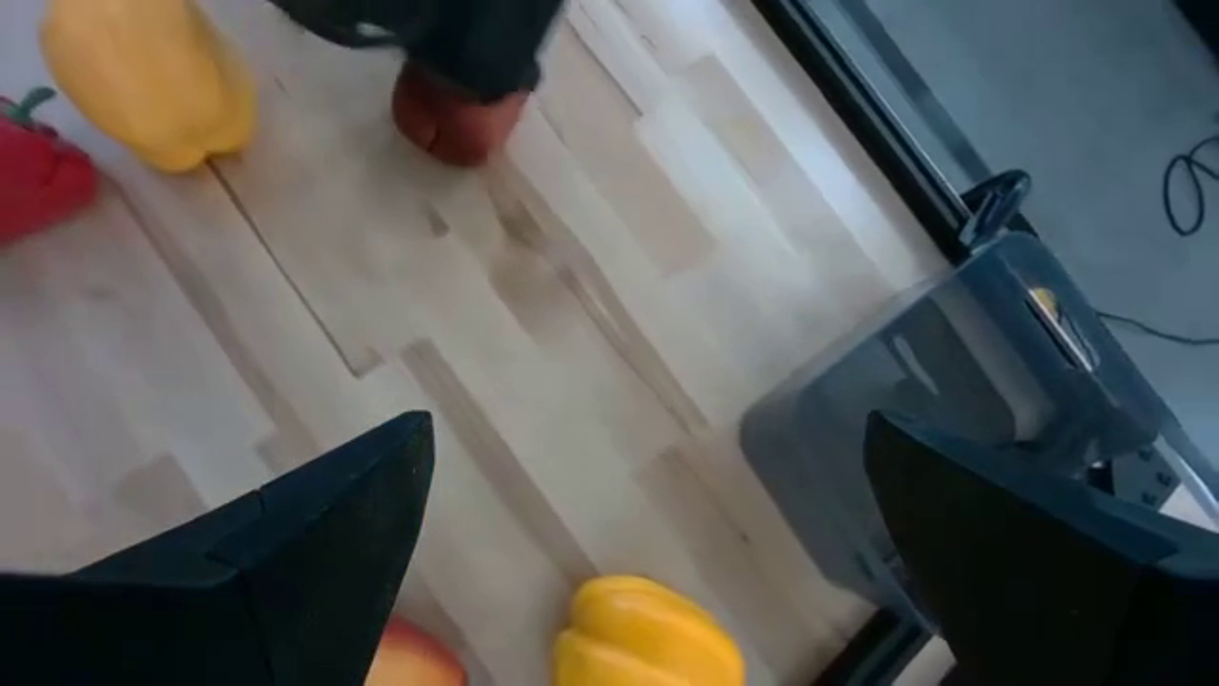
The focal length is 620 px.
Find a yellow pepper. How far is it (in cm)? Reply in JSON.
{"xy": [650, 639], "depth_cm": 27.0}
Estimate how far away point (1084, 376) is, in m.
0.375
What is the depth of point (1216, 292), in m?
1.654
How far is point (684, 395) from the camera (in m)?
0.363
